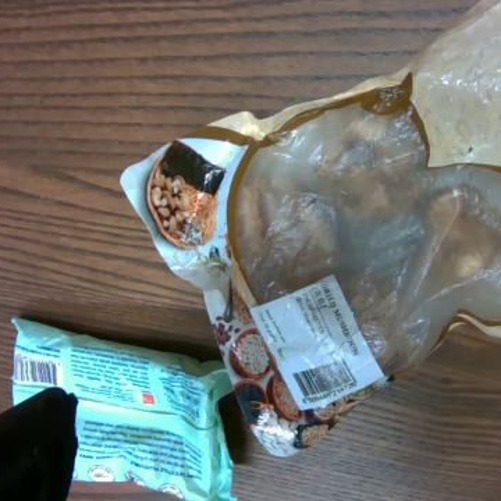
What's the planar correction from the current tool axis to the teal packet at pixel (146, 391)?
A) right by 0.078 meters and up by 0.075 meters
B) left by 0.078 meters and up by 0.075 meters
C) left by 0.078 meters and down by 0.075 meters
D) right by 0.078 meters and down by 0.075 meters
C)
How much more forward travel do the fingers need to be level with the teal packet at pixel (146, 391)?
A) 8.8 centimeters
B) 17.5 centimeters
A)
